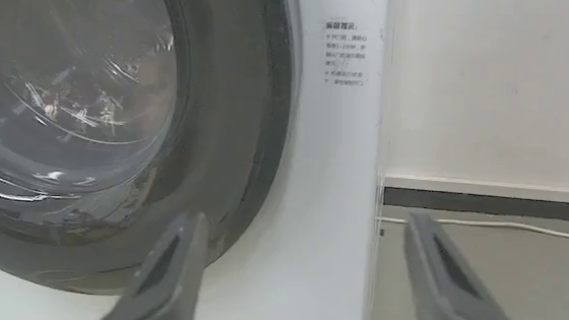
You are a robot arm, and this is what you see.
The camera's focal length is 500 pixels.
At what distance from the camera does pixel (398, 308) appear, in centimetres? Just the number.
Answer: 77.0
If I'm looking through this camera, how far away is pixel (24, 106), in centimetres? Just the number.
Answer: 52.5
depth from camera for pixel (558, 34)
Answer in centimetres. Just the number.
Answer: 80.9
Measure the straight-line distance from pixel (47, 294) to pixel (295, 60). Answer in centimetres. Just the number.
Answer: 43.0
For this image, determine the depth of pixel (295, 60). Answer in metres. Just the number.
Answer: 0.338
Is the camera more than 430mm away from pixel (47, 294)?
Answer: Yes
